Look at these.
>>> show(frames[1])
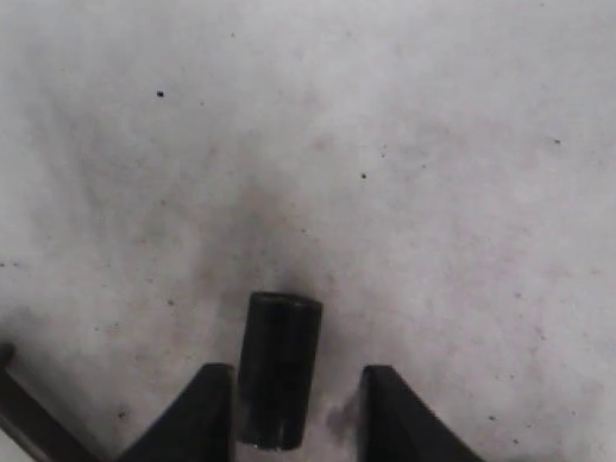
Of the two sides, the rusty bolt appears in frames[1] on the left.
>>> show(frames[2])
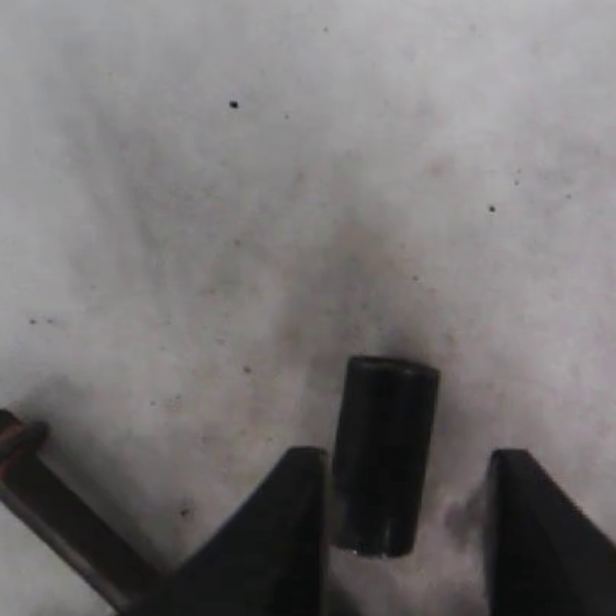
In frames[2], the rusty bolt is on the left.
